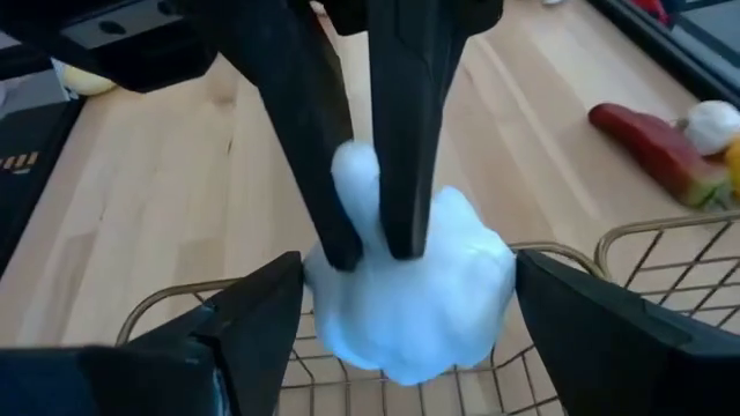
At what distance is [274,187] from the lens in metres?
0.387

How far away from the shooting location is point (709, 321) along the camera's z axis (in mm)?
256

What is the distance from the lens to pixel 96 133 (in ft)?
1.609

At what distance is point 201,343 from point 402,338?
0.144 ft

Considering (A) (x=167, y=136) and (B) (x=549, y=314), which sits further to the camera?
(A) (x=167, y=136)

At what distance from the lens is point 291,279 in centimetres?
9.4

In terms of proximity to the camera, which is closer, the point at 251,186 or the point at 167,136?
the point at 251,186

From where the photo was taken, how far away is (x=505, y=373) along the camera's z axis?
0.258 meters

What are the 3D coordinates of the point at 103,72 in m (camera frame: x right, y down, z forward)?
(-0.086, -0.044, 0.121)

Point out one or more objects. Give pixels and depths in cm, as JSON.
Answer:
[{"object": "round bulb", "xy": [451, 266], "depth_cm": 8.6}, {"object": "white garlic bulb", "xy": [416, 290], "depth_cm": 8.5}]

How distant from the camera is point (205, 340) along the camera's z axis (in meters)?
0.060

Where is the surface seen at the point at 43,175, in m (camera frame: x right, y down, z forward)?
(-0.392, -0.038, 0.449)

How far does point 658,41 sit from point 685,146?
0.173 meters

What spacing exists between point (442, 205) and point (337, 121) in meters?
0.035

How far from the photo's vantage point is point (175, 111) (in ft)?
1.615

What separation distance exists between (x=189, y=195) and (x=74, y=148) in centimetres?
21.4

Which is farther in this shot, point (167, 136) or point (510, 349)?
point (167, 136)

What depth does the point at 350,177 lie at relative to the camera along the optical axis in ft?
0.259
